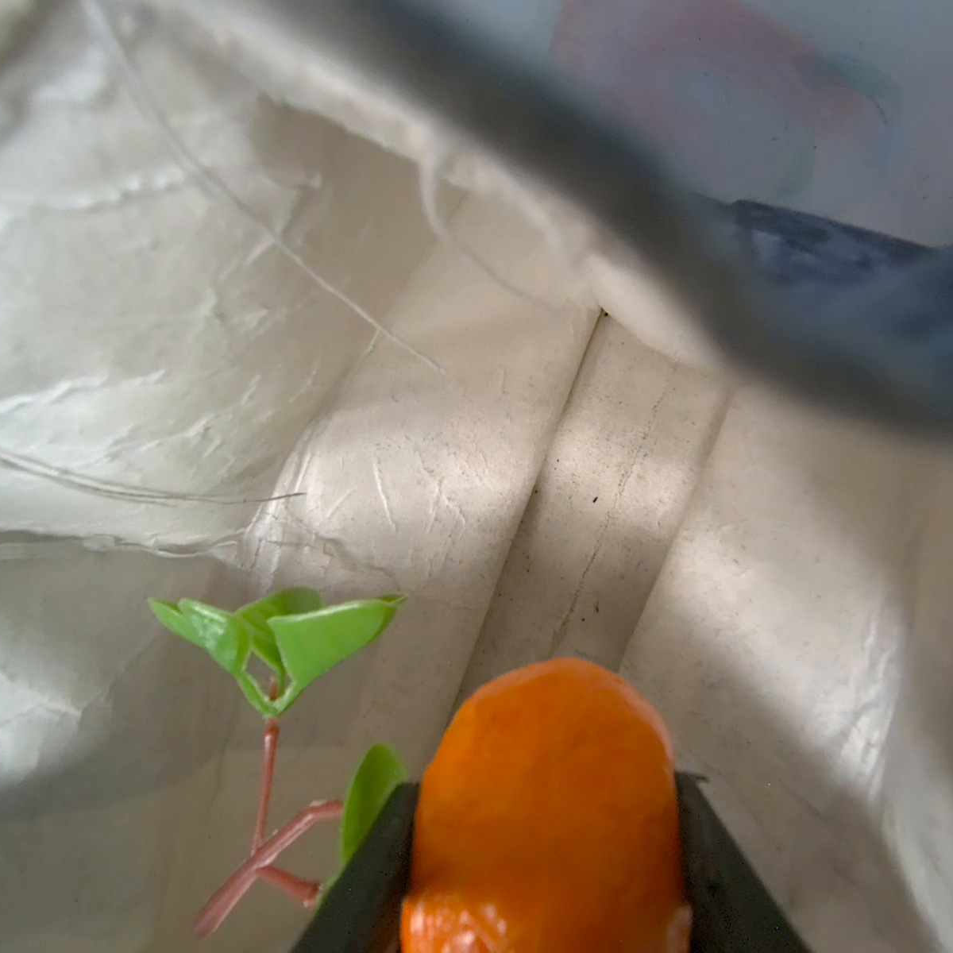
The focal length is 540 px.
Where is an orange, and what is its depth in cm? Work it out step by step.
Location: (546, 842)
Edges: (418, 806), (676, 806)
Apparent size = 676 - 418 = 258 px
Physical size ≈ 3.8 cm
Depth = focal length × physical size / apparent size = 540 × 3.8 / 258 = 8.0 cm
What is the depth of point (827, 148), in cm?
26.1
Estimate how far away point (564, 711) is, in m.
0.085
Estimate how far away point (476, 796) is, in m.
0.078
